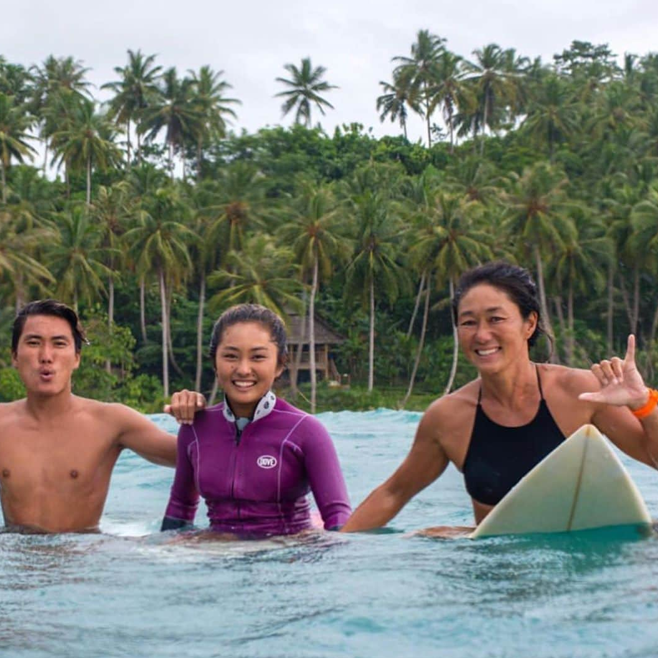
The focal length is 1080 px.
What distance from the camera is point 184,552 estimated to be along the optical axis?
15.0 feet

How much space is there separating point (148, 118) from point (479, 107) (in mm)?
18489

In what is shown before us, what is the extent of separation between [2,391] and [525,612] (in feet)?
111

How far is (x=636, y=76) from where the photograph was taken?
62737mm

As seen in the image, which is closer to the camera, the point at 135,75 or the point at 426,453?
the point at 426,453

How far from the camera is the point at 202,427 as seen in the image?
4.86 m

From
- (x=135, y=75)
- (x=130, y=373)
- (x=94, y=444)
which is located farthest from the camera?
(x=135, y=75)

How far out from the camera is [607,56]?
2768 inches

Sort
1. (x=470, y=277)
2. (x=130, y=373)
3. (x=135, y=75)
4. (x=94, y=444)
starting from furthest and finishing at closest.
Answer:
(x=135, y=75) > (x=130, y=373) > (x=94, y=444) > (x=470, y=277)

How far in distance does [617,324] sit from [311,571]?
4206cm

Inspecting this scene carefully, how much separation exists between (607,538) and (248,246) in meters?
35.3

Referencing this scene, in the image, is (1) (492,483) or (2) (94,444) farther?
(2) (94,444)

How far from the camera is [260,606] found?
12.2 feet

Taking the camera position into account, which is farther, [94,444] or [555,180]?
[555,180]

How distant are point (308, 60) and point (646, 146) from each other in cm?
2012

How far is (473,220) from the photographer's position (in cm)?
3968

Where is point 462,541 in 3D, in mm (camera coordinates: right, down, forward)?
(559, 887, 4498)

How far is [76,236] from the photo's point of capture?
3761cm

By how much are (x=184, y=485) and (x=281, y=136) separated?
2016 inches

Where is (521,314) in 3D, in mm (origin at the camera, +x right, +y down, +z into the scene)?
(769, -57, 4288)

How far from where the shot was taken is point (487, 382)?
14.4 feet

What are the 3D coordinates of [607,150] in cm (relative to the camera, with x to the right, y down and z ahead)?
(1277, -815, 4927)

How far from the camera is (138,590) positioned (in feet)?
13.3
